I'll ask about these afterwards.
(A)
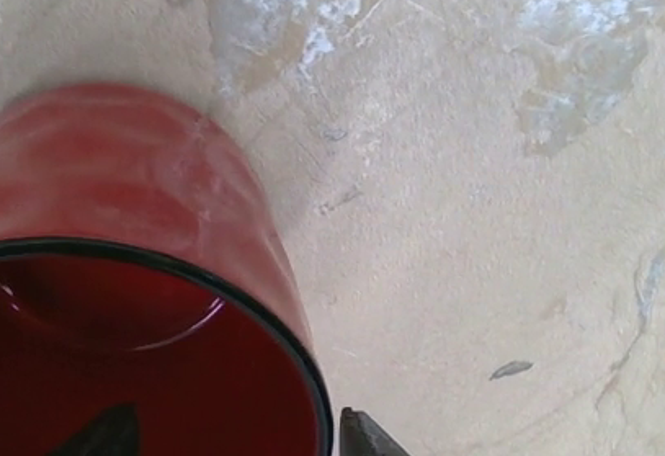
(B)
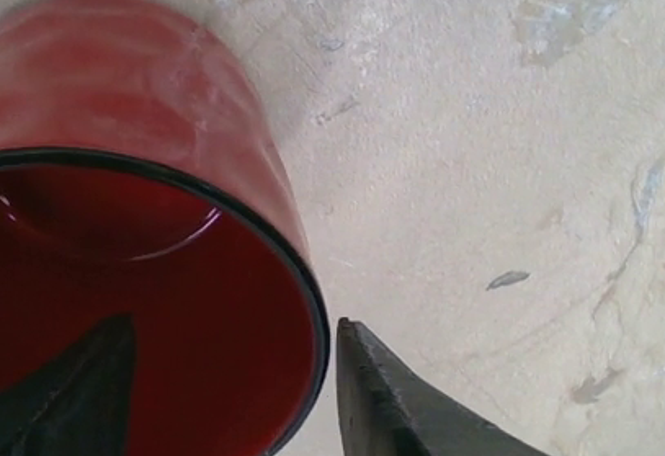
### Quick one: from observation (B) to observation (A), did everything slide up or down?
Down.

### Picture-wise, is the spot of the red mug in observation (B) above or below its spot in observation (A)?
Above.

